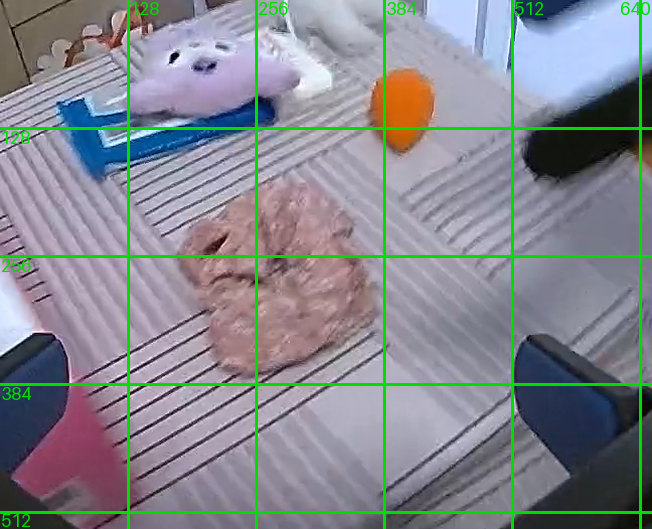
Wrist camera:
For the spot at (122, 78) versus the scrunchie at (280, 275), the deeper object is the spot at (122, 78).
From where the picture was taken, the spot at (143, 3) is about 50.4 in away.
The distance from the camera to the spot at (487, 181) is 17.8 in.
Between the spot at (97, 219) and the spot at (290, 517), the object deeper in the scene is the spot at (97, 219).
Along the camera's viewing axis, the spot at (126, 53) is 21.5 in out.
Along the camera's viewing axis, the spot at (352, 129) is 19.0 in out.
